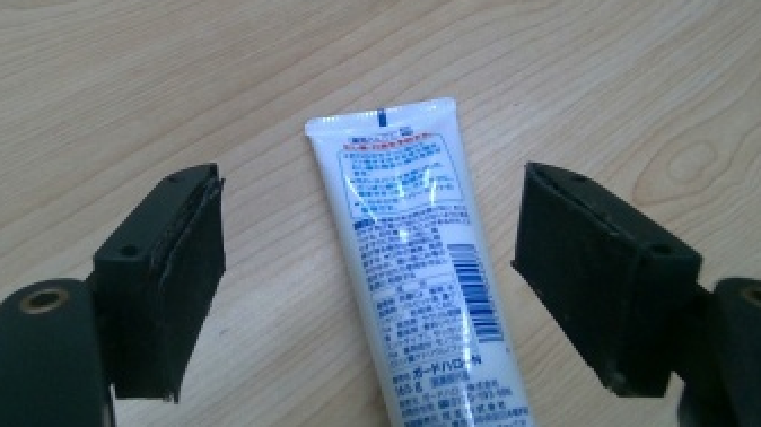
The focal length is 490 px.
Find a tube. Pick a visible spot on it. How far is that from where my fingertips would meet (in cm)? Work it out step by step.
Where the fingertips would meet: at (362, 202), depth ≈ 11.4 cm
Tube: at (418, 272), depth ≈ 15.4 cm
Ahead = object depth - fingertip depth = 15.4 - 11.4 = 4.0 cm
Right of the fingertips ≈ 2.1 cm
Down from the fingertips ≈ 2.5 cm
Total distance = √(ahead² + right² + down²) = √(4.0² + 2.1² + 2.5²) = 5.2 cm
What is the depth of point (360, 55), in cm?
21.9
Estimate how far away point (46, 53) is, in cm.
22.2
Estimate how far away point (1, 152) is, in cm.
20.4
